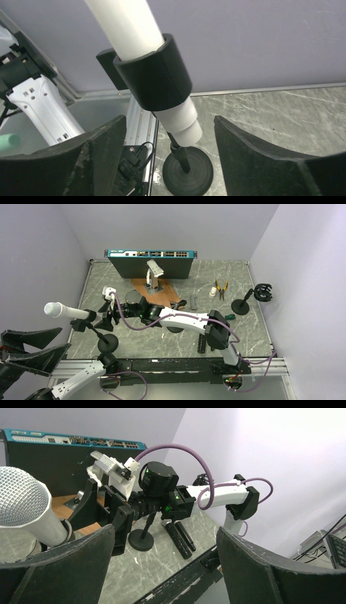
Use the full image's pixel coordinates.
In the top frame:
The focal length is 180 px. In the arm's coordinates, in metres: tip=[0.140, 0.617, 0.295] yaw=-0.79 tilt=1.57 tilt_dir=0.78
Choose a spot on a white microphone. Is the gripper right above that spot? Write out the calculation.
White microphone: at (126, 25)
Spot straight below the gripper: (169, 119)
Offset right in the image ≈ -0.011 m
Offset up in the image ≈ 0.012 m
Image right, in the arm's axes = (cos(yaw), sin(yaw)) = (cos(-0.79), sin(-0.79)) = (0.704, -0.710)
Image up, in the arm's axes = (-sin(yaw), cos(yaw)) = (0.710, 0.704)
Move = offset right × image right + offset up × image up = -0.011 × (0.704, -0.710) + 0.012 × (0.710, 0.704) = (0.001, 0.016) m
Target = tip + move = (0.140, 0.617) + (0.001, 0.016) = (0.141, 0.633) m
Length of the move = √(0.001² + 0.016²) = 0.016 m
Lined up (within 0.02 m)? 0.016 < 0.02, so yes
